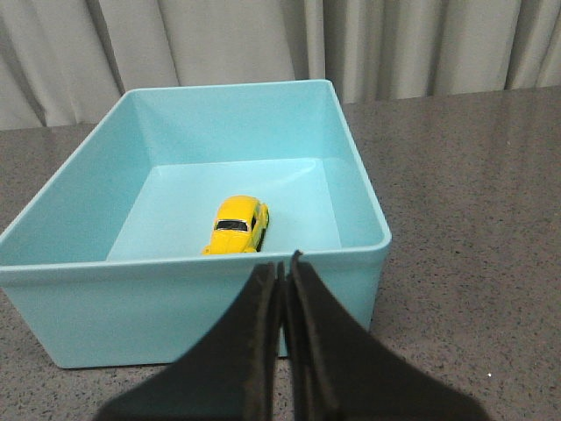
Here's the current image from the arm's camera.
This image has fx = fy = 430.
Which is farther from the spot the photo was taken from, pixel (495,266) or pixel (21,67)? Pixel (21,67).
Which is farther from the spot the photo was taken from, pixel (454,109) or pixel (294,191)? Pixel (454,109).
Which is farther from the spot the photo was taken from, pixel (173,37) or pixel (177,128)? Pixel (173,37).
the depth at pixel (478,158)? 52.8 cm.
